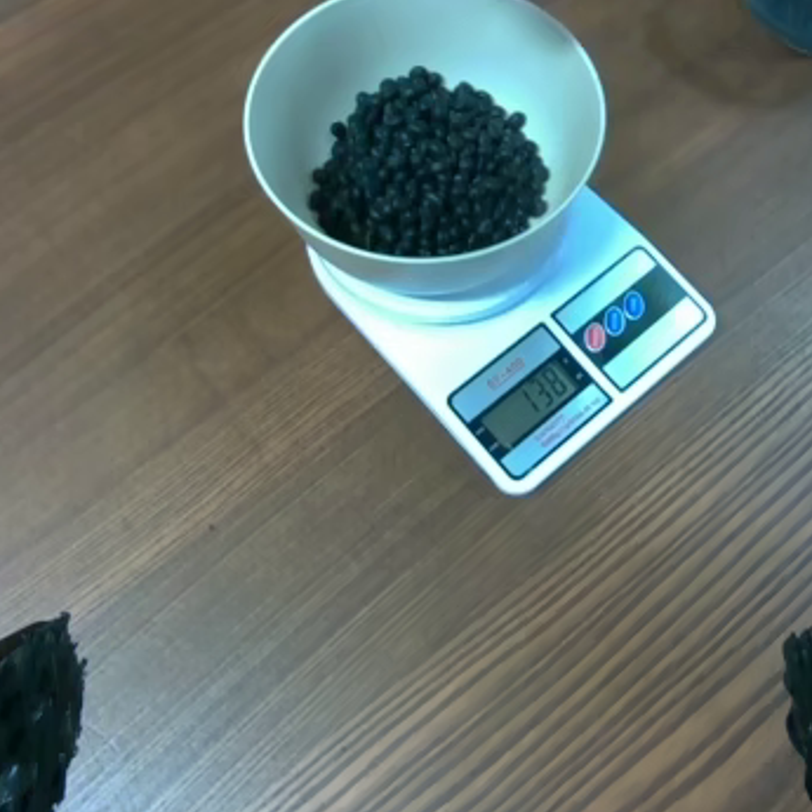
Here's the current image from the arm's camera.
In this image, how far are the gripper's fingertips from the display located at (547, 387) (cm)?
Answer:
30.2
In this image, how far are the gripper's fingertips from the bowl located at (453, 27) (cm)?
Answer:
37.6
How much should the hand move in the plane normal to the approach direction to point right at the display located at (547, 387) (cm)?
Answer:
right by 4.8 / down by 9.5
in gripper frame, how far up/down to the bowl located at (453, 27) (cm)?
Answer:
up by 7.1
